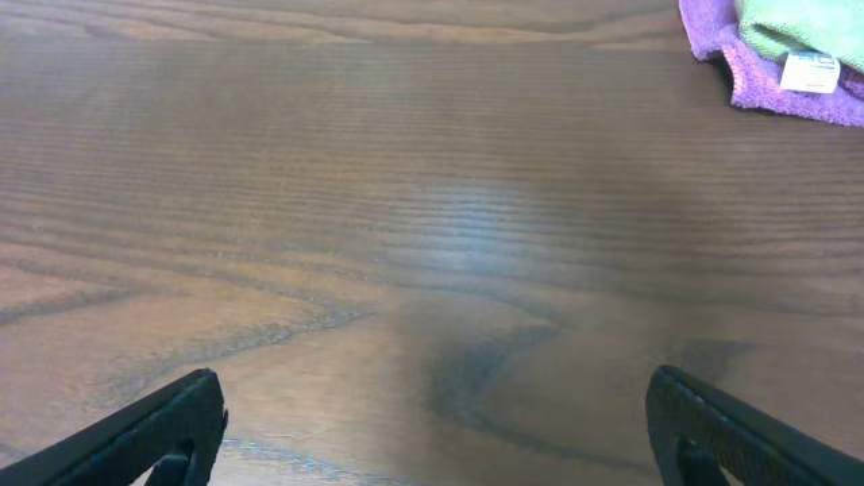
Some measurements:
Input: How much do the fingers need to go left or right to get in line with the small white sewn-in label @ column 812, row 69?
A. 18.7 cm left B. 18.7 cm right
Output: B. 18.7 cm right
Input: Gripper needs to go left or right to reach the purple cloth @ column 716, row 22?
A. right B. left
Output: A. right
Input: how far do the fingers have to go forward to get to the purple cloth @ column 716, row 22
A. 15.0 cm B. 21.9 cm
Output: B. 21.9 cm
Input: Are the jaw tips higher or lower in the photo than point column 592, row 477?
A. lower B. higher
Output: B. higher
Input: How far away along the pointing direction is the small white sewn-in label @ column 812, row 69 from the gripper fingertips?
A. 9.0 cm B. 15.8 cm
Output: B. 15.8 cm
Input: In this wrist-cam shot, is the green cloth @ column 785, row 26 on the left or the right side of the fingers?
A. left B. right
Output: B. right
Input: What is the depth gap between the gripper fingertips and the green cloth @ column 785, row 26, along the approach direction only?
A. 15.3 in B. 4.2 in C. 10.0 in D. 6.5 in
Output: D. 6.5 in
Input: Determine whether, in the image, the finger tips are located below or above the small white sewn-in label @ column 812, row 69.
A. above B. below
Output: B. below
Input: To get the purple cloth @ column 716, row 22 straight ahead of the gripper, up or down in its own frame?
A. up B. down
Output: A. up
